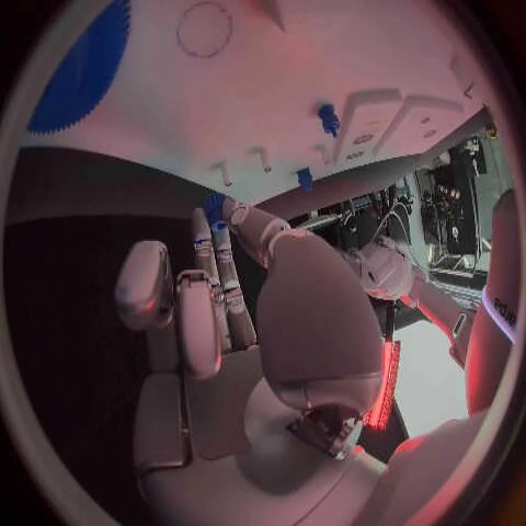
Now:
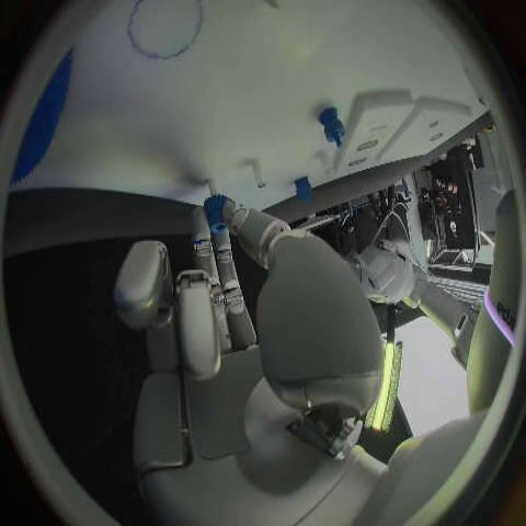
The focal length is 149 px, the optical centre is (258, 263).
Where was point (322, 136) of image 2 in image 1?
[321, 129]
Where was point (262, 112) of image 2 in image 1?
[270, 106]
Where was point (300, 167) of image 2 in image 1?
[302, 157]
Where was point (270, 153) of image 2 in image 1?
[275, 143]
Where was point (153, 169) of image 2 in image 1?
[175, 148]
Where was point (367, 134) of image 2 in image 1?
[361, 128]
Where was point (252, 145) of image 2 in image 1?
[260, 134]
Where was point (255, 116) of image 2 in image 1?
[264, 110]
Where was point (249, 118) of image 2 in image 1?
[259, 111]
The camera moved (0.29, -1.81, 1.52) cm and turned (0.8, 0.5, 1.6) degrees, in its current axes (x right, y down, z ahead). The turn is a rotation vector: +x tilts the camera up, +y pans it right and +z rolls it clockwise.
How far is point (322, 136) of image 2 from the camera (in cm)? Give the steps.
Same point in image 1: (321, 129)
Lens distortion: too large to triangulate
Depth by eye ≈ 10.5 cm
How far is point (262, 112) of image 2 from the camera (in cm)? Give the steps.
Same point in image 1: (270, 106)
Lens distortion: small
Corrected for the turn = (270, 106) rotated by (-0.8, -0.5, -1.6) degrees = (264, 110)
Shift in x = 264 − 262 = 2 px, too small to triangulate
Depth by eye ≈ 7.1 cm
